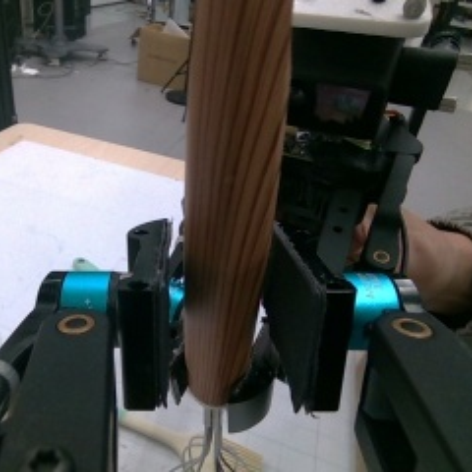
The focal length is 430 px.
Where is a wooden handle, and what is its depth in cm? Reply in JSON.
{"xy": [238, 75], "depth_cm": 7.2}
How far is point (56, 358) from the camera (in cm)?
6.2
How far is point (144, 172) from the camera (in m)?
0.617
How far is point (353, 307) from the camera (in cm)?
7.3
